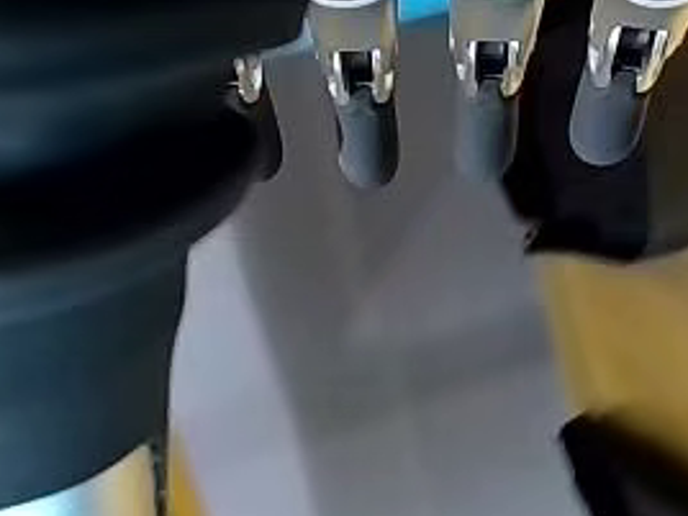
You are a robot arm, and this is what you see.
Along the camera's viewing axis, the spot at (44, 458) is 69mm out.
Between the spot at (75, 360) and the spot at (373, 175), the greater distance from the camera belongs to the spot at (373, 175).
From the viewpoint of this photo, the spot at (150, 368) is 72mm away.
